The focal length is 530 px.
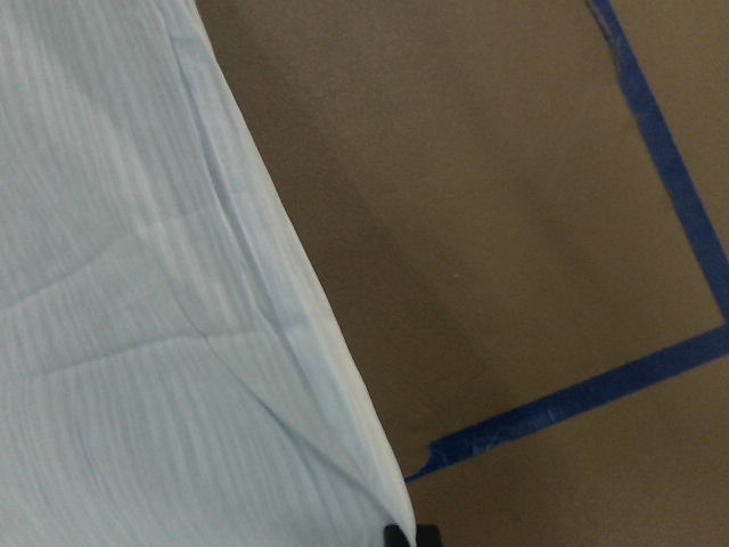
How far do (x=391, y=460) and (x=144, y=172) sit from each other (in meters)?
0.134

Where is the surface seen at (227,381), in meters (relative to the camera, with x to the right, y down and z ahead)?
(-0.049, 0.039, 0.187)

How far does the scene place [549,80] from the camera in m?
0.198

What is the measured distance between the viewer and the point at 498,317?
191mm

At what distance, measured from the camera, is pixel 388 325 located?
19.2 centimetres

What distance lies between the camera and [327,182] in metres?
0.197

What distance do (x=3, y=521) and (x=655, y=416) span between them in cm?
23.4

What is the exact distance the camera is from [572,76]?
0.198m

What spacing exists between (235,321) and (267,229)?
3.5 cm

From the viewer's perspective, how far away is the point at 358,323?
192 mm

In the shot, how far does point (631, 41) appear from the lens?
0.198m

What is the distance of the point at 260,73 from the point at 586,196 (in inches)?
5.15

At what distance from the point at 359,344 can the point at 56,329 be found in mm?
111

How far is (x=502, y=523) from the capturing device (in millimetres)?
186

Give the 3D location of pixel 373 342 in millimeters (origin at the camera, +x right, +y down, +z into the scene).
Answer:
(3, 26, 192)

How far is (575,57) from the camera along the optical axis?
0.199 metres

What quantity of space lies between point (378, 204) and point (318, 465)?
94 millimetres

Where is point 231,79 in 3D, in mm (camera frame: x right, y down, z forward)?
(-51, -74, 202)
